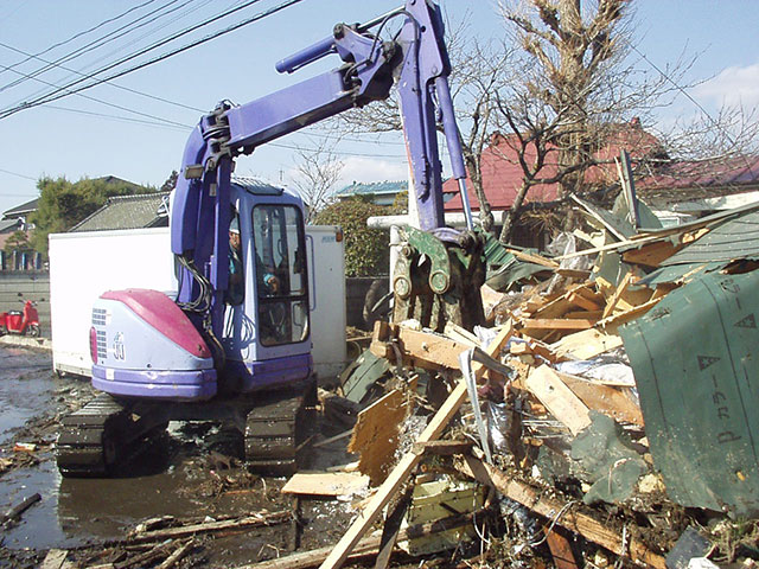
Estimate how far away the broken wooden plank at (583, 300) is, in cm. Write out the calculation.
Opposite edges: (569, 295), (600, 310)
True size: about 36.1 cm
Size in pixels = sqrt((600 - 569)^2 + (310 - 295)^2) = 34 px
Focal length: about 690 px
Distance from the camera = focal length * true size / size in pixels = 690 * 36.1 / 34 = 732.6 cm
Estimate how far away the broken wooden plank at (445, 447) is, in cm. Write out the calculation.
Opposite edges: (411, 448), (473, 448)
True size: about 38.0 cm
Size in pixels = 473 - 411 = 62 px
Distance from the camera = focal length * true size / size in pixels = 690 * 38.0 / 62 = 422.9 cm
